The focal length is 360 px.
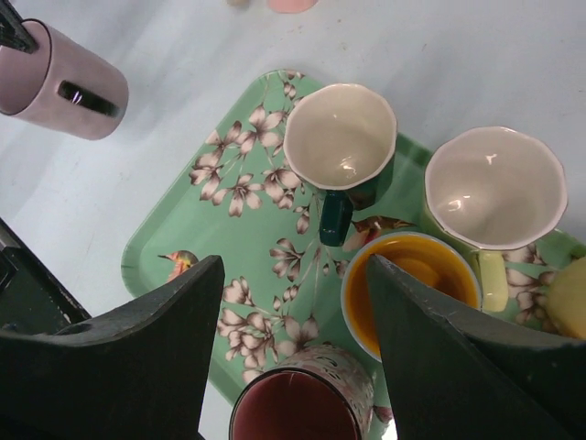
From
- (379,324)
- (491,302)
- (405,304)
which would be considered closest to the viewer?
(405,304)

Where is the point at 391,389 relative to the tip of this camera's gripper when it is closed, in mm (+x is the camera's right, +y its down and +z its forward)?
(32, 37, -35)

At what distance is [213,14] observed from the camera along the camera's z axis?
1.533 ft

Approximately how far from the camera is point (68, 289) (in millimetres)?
439

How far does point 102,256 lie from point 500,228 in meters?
0.43

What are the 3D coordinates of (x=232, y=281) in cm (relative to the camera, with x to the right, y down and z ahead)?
(-6.9, 6.3, 37.9)

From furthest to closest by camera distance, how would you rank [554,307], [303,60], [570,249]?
[303,60] → [570,249] → [554,307]

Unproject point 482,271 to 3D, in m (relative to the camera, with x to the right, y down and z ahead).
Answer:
(0.118, 0.032, 0.227)

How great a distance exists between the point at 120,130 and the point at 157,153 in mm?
73

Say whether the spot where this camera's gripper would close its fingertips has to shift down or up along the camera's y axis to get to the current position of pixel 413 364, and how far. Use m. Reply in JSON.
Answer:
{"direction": "down", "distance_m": 0.020}

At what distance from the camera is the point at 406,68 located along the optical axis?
38.1cm

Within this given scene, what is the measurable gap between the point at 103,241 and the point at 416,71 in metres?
0.41

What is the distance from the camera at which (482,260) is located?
0.23 metres

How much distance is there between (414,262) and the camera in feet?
1.05

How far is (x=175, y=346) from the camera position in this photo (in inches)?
3.59

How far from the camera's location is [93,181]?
46.3 cm

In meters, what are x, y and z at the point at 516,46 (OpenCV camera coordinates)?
(0.221, -0.177, 0.356)

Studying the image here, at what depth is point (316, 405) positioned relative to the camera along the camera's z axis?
0.759 ft

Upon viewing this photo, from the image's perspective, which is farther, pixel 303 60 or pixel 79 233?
pixel 79 233

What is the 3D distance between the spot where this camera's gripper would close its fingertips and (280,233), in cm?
22.7

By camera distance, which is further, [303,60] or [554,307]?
[303,60]

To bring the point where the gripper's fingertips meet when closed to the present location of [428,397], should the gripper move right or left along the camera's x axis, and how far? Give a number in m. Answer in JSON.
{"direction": "right", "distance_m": 0.031}

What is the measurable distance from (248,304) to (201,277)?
26.3 centimetres

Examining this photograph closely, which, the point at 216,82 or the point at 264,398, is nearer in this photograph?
the point at 264,398

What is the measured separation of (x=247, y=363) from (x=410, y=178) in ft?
0.80

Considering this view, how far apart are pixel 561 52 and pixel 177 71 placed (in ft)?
1.41

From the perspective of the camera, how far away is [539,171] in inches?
9.18
